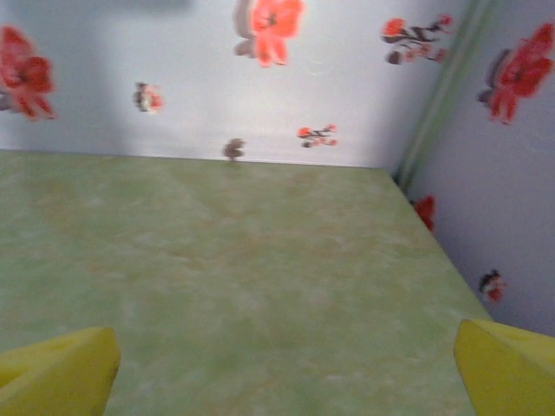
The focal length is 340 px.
Q1. Assess if point [133, 266] is at a larger distance from the camera than point [422, 98].
(A) No
(B) Yes
A1. A

Q2. Need depth of point [310, 311] from the camera.
(A) 6.5 inches
(B) 14.0 inches
A2. B

Q3. Guess how far point [208, 19] is from the lens.
(A) 16.9 inches
(B) 35.5 inches
(C) 8.1 inches
(D) 3.9 inches
A3. A

Q4. Need depth of point [196, 250] from the camera.
(A) 8.6 inches
(B) 15.6 inches
A4. B

Q5. I want to know how far point [43, 183] is from the camera.
(A) 17.5 inches
(B) 9.1 inches
A5. A

